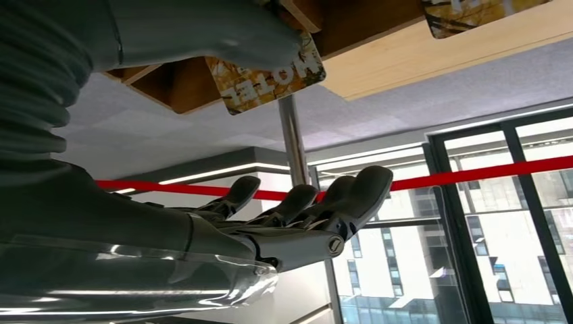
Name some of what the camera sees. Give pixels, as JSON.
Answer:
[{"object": "wooden rack", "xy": [183, 91]}]

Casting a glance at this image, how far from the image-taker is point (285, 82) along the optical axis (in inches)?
5.12
